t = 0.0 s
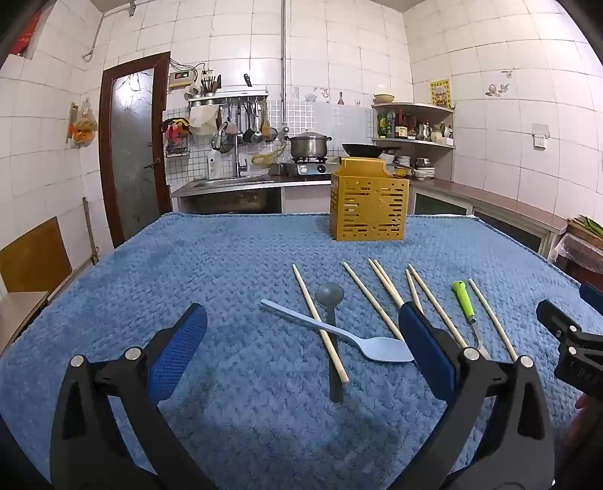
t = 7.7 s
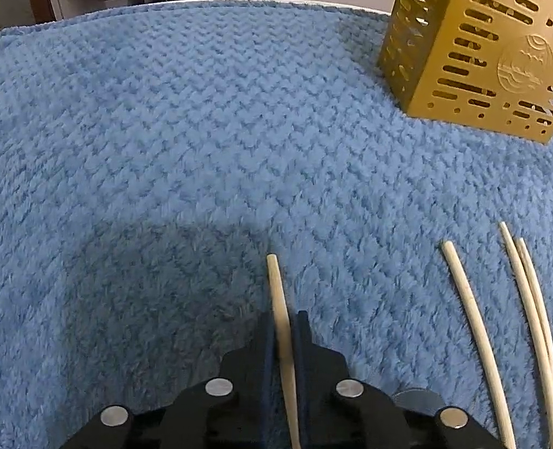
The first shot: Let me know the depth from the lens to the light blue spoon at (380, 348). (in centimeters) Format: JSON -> {"answer_cm": 19.9}
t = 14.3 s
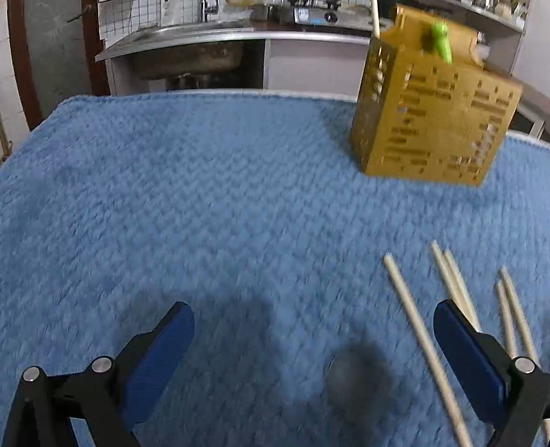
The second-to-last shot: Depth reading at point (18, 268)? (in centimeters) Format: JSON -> {"answer_cm": 13.2}
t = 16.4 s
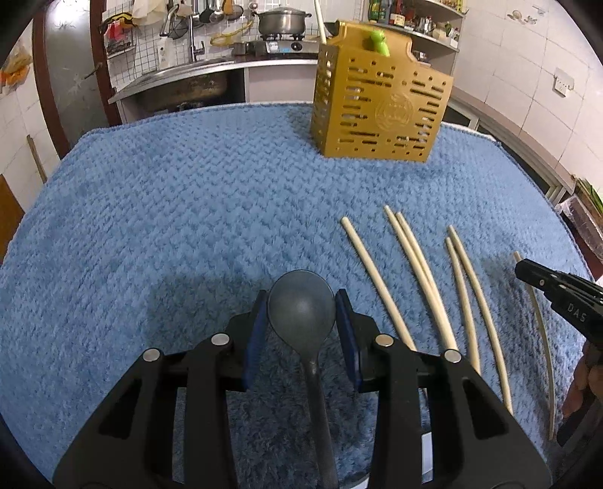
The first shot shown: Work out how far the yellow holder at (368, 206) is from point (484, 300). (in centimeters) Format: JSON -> {"answer_cm": 27.8}
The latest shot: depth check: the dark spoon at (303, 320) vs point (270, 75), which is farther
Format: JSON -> {"answer": "point (270, 75)"}
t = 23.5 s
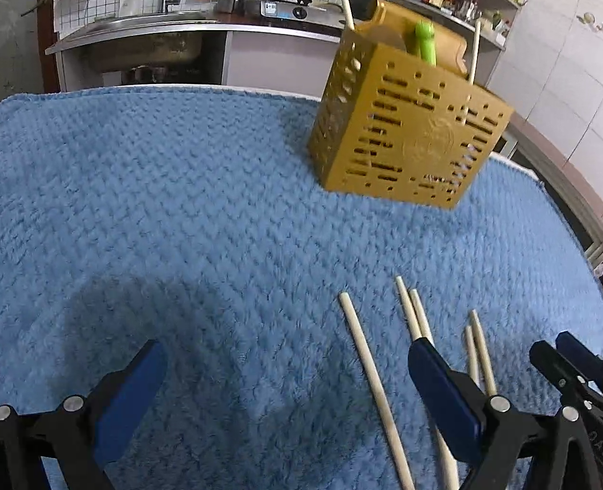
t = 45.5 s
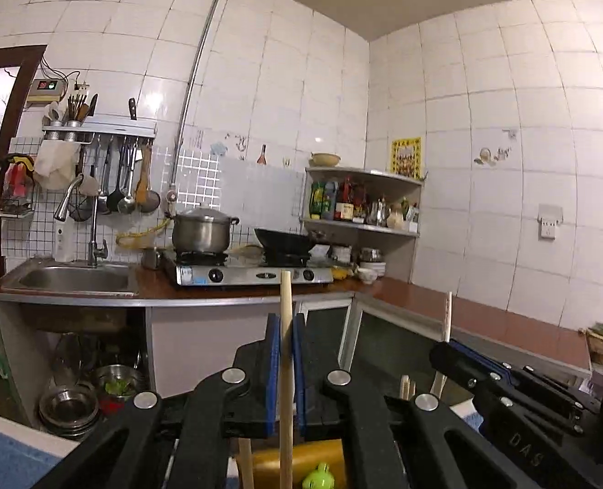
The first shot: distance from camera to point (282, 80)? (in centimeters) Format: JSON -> {"answer_cm": 152.3}
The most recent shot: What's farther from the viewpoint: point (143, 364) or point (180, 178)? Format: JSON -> {"answer": "point (180, 178)"}
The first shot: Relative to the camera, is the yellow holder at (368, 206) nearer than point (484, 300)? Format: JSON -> {"answer": false}
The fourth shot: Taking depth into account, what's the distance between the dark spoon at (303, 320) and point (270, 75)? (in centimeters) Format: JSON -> {"answer_cm": 111.1}
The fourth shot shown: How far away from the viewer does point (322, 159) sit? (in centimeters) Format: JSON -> {"answer_cm": 25.3}
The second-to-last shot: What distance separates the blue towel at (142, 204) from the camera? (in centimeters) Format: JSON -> {"answer_cm": 19.0}
